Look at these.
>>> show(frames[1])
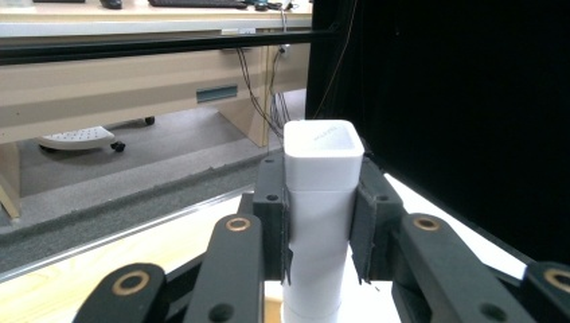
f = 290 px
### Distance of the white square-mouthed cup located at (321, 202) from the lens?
8.8 cm.

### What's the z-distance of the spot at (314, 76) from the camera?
139.7 cm.

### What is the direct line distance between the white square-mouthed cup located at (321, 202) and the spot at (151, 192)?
145.6 cm.

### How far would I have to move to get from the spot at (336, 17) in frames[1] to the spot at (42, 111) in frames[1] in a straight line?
121.1 cm.

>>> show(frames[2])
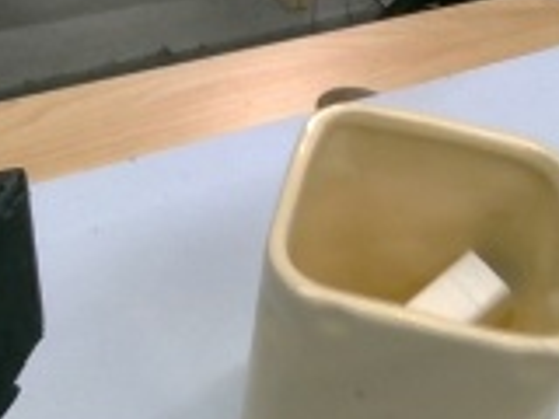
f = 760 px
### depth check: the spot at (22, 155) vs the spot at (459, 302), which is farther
The spot at (22, 155).

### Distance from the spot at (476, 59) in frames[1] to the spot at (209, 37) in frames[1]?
92.2 cm.

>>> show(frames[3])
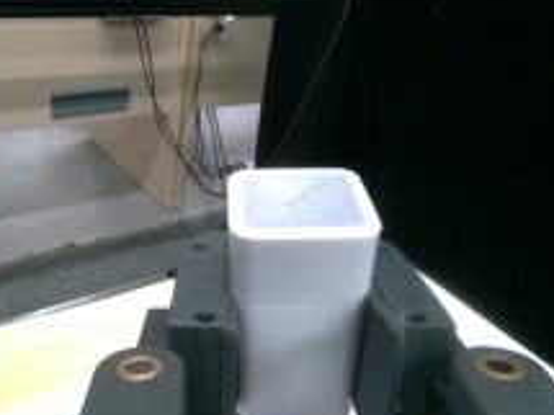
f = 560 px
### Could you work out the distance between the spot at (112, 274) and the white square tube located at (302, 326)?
145.2 cm.

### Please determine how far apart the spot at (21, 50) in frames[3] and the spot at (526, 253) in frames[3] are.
122.9 cm.

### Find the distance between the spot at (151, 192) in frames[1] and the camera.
138.4 cm.

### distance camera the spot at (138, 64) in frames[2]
154.5 cm.

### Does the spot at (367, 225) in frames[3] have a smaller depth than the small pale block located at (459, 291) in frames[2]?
Yes.

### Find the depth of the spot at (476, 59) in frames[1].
101.1 cm.

